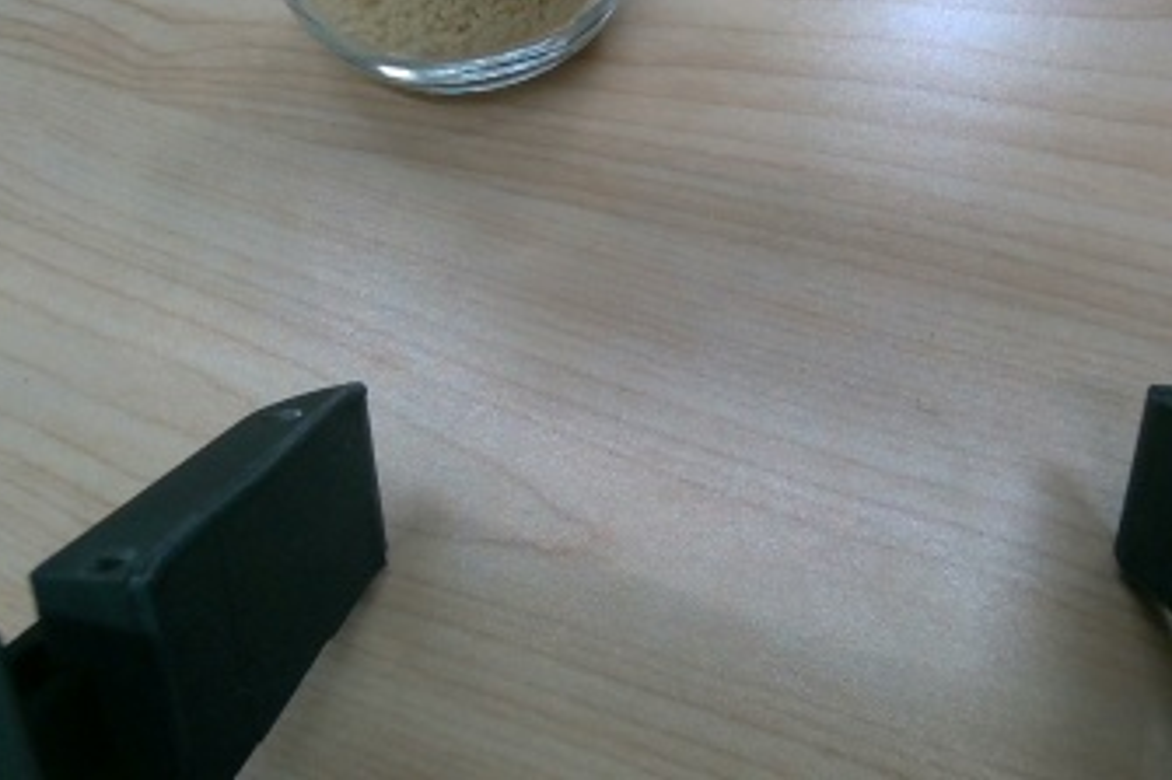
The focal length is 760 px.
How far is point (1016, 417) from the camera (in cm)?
10.4
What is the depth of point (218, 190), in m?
0.12
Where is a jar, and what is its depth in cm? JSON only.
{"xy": [453, 15], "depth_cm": 11.0}
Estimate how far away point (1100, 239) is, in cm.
11.7
